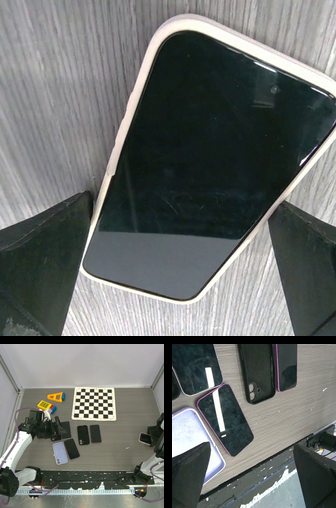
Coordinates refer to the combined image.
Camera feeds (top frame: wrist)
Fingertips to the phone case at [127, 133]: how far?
48mm
